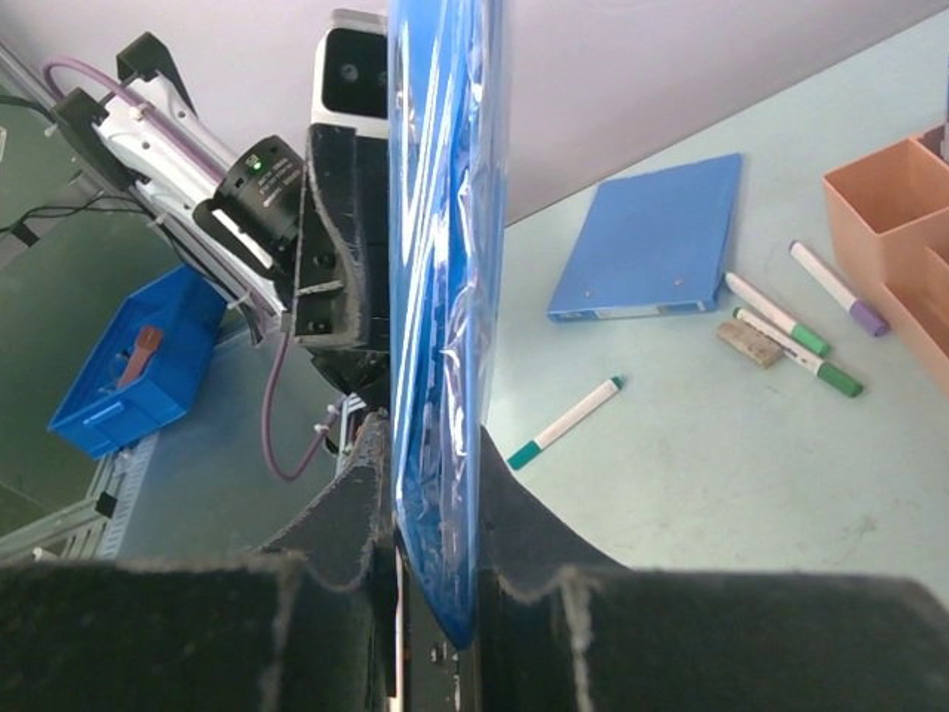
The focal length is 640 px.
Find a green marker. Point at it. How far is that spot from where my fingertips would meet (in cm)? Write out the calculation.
Where the fingertips would meet: at (434, 429), depth ≈ 14.9 cm
Green marker: at (831, 374), depth ≈ 46.5 cm
Ahead = object depth − fingertip depth = 46.5 − 14.9 = 31.6 cm
Right of the fingertips ≈ 28.7 cm
Down from the fingertips ≈ -0.3 cm
Straight-line distance = √(ahead² + right² + down²) = √(31.6² + 28.7² + (-0.3)²) = 42.7 cm
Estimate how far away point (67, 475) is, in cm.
161.9
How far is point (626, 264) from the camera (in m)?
0.64
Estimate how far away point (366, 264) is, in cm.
24.2
